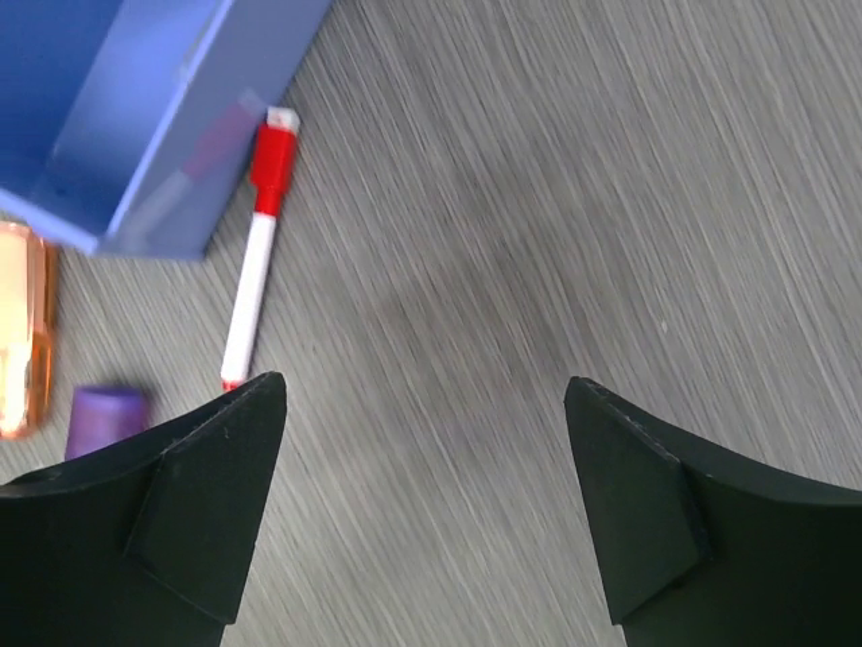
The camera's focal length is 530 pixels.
how far is the hand from the red-capped white marker at the finger tips
Give it in cm. Answer: About 11.7 centimeters
Along the direction of approach, how far does the light blue bin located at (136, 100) lie ahead of the tips (cm)? Answer: About 11.9 centimeters
What lateral offset separates the light blue bin from the gripper's fingertips (cm)? Answer: Left by 11.6 centimeters
